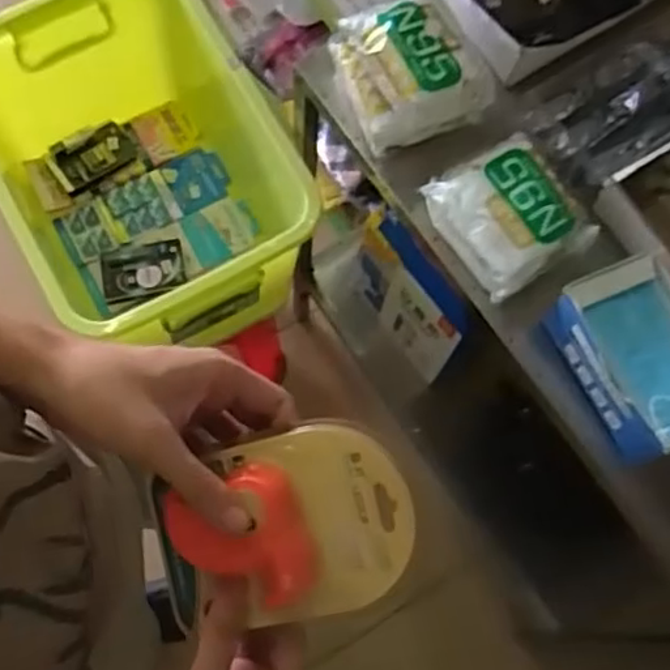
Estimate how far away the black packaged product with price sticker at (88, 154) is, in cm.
131.8
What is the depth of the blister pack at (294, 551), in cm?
42.5
